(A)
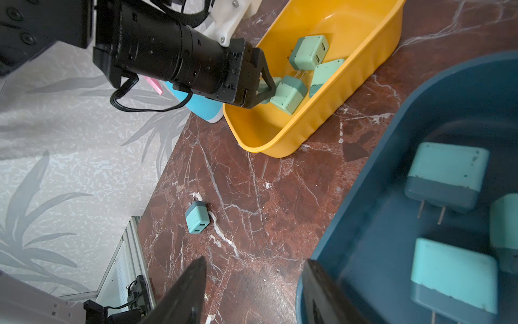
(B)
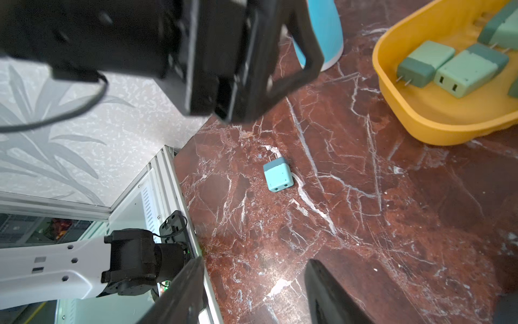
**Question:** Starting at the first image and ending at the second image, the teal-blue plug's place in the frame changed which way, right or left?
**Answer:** Right.

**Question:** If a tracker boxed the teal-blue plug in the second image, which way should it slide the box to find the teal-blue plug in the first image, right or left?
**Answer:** Left.

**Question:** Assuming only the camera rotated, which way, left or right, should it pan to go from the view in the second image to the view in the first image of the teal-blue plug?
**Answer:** Right.

